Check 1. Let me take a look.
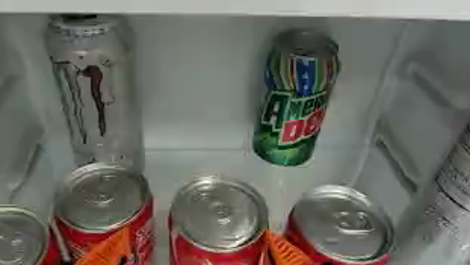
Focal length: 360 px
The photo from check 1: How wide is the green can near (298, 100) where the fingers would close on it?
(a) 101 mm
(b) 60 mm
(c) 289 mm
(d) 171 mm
(b) 60 mm
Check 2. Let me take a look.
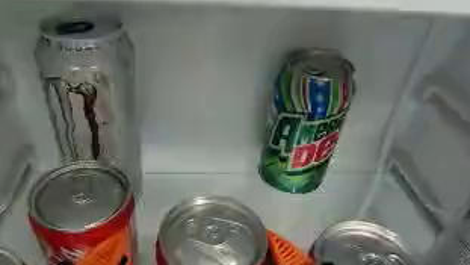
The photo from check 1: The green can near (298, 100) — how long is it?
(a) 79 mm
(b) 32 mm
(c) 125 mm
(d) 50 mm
(c) 125 mm
